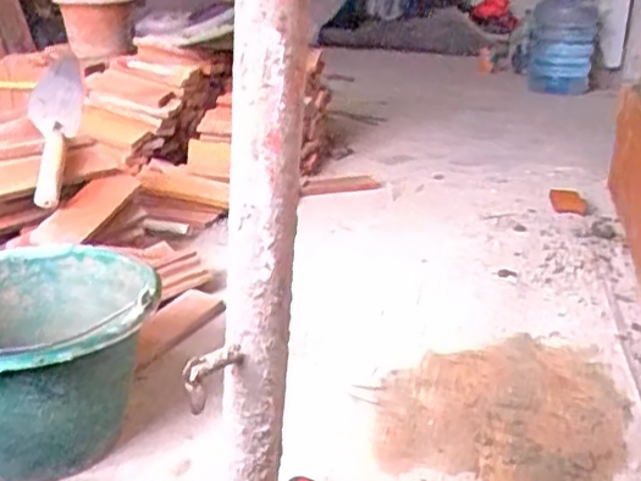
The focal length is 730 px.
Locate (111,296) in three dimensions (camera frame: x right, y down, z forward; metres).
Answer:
(-0.247, 0.066, 0.859)

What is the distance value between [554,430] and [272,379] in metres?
0.489

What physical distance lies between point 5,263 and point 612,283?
94.3 centimetres

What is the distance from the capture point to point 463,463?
0.786 m

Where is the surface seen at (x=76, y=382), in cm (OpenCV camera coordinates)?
(-23.1, 13.5, 68.7)

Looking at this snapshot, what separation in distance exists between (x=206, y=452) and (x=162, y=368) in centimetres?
19.9

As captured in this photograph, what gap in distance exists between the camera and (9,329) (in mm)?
862

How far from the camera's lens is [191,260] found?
118.6 centimetres

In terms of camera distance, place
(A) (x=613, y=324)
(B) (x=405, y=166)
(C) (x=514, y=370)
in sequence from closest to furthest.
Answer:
(C) (x=514, y=370), (A) (x=613, y=324), (B) (x=405, y=166)

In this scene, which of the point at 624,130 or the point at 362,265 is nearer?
the point at 362,265

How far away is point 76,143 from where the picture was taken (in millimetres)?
1190

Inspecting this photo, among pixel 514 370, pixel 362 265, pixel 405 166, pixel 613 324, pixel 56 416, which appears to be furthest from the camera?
pixel 405 166

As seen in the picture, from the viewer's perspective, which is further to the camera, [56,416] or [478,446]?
[478,446]

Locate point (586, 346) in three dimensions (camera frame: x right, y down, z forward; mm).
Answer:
(381, 151, 1044)

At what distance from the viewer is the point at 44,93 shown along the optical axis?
1.174m

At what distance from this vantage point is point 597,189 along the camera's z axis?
2.035 meters

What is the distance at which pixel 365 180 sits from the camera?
170.9 cm

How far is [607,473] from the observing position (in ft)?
2.525

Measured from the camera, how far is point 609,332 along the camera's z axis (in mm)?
1068

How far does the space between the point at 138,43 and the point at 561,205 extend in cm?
119.5

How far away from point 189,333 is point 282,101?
2.237ft

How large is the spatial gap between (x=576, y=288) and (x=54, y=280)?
2.662 ft

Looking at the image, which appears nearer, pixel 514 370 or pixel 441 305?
pixel 514 370
